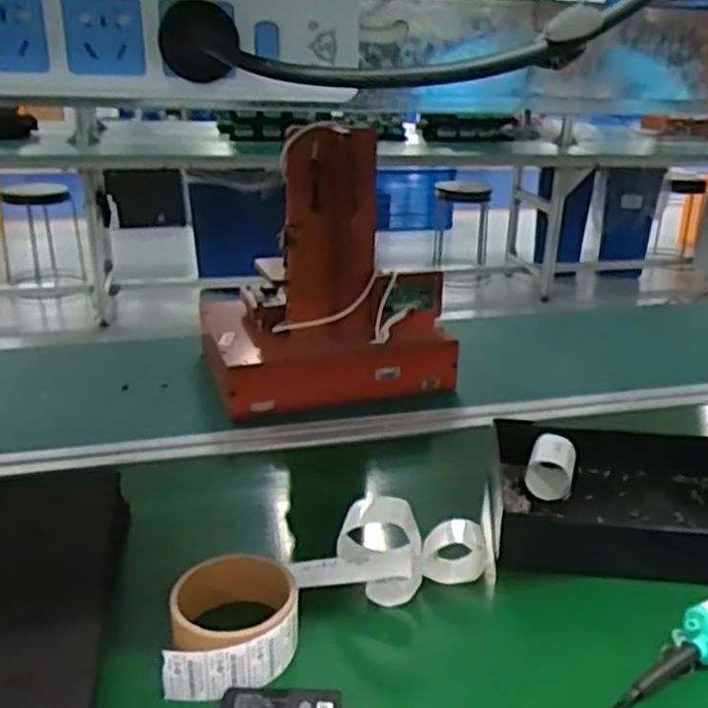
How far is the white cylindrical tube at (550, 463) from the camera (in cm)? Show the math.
Edge pixels: (549, 432), (549, 502)
Actual size ~ 6.5 cm
Size in pixels = 502 - 432 = 70 px
Focal length ~ 750 px
Distance from the camera = focal length * actual size / size in pixels = 750 * 6.5 / 70 = 69.6 cm
